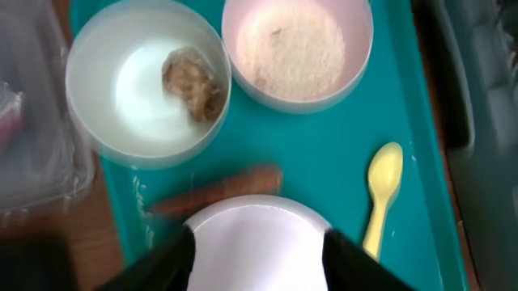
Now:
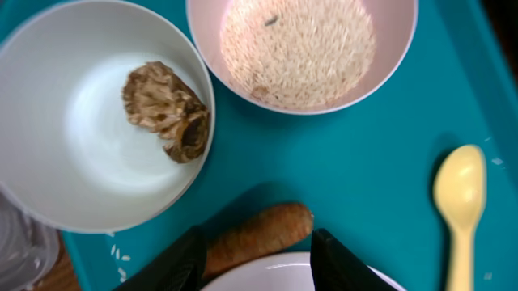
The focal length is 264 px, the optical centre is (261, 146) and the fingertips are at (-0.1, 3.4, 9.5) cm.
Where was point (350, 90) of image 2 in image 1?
[322, 92]
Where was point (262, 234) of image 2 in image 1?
[247, 180]
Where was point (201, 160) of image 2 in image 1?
[216, 121]
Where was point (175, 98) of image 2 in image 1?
[202, 75]
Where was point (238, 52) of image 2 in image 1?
[249, 50]
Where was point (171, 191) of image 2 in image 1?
[190, 140]
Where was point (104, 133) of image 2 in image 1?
[141, 94]
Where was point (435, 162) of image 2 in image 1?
[371, 153]
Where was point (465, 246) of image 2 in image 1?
[381, 211]
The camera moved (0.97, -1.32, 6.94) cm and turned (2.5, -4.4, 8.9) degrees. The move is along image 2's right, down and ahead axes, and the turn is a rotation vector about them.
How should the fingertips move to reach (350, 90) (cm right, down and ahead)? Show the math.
Same point in image 1: (322, 92)
Lens distortion: small, but the parallax is too slight for a reliable depth
Depth by eye: about 15.2 cm
Right of the camera = (x - centre x) * depth / focal length = (350 - 261) * 15.2 / 264 = 5.1 cm
Down from the camera = (y - centre y) * depth / focal length = (90 - 146) * 15.2 / 264 = -3.2 cm
Offset = (right, down, depth) - fingertips = (5.1, -3.2, 15.2) - (-0.1, 3.4, 9.5) = (5.2, -6.6, 5.7) cm
Between the fingers? no
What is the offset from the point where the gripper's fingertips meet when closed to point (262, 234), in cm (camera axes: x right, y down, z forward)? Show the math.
Same point in image 1: (247, 180)
Lens distortion: small
With the camera's turn undone = (247, 180) rotated by (-2.5, 4.4, -8.9) degrees = (274, 192)
Shift in y = 192 - 234 = -42 px
Pixels from centre = 192 - 146 = 46 px
Depth = (focal length * move down - pixels from centre * move ahead) / shift = (264 * (-1.32) - 46 * 6.94) / (-42) = (-348.48 - 319.24) / (-42) = -667.72 / (-42) = 15.9 cm
Right of the camera = (x - centre x) * depth / focal length = (262 - 261) * 15.9 / 264 = 0.1 cm
Down from the camera = (y - centre y) * depth / focal length = (234 - 146) * 15.9 / 264 = 5.3 cm
Offset = (right, down, depth) - fingertips = (0.1, 5.3, 15.9) - (-0.1, 3.4, 9.5) = (0.2, 1.9, 6.4) cm
Between the fingers? no
